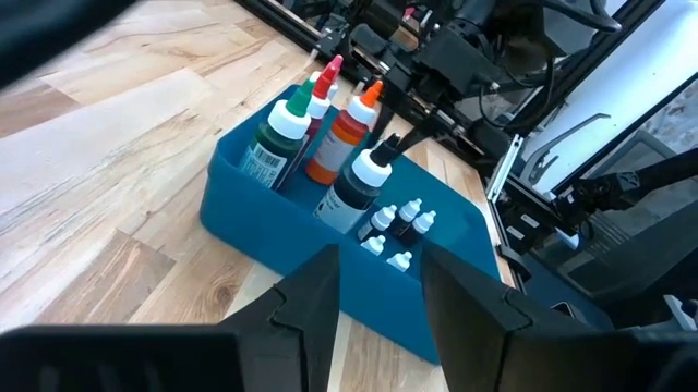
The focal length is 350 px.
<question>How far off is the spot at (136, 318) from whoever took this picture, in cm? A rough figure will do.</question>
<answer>19 cm.</answer>
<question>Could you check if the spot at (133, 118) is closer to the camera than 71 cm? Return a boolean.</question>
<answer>True</answer>
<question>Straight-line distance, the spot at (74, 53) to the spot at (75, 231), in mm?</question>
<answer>205 mm.</answer>
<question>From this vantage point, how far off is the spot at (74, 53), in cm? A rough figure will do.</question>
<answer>32 cm.</answer>
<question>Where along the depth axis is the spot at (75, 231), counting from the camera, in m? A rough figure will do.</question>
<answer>0.21 m.</answer>
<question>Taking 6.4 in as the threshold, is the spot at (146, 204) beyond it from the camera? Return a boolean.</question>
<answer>True</answer>
